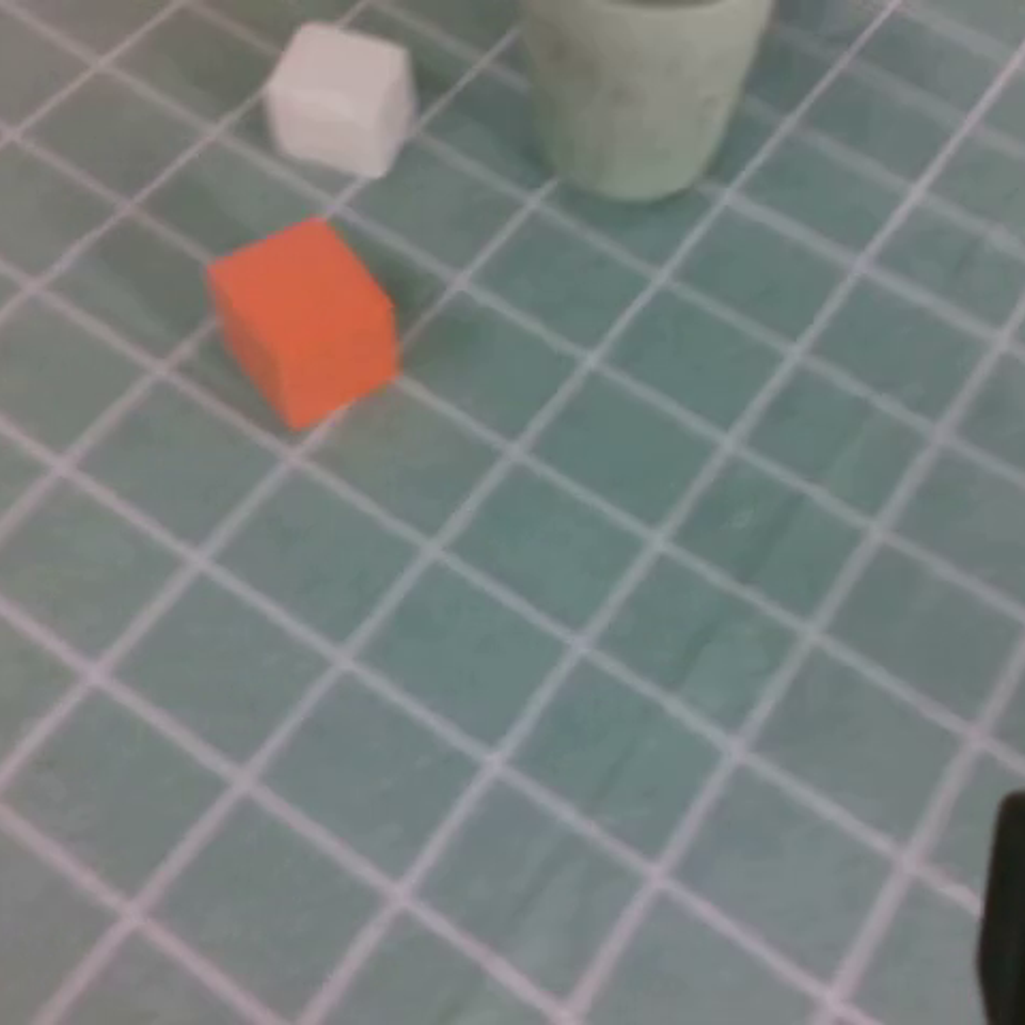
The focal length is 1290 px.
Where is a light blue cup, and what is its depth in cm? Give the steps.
Position in the image: (639, 80)
Edges: (534, 100), (737, 100)
Size in pixels = 737 − 534 = 203 px
Actual size ≈ 6.0 cm
Distance from the camera = focal length × actual size / size in pixels = 1290 × 6.0 / 203 = 38.1 cm
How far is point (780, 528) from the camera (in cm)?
36.6
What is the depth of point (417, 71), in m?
0.439
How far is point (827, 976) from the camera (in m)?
0.311
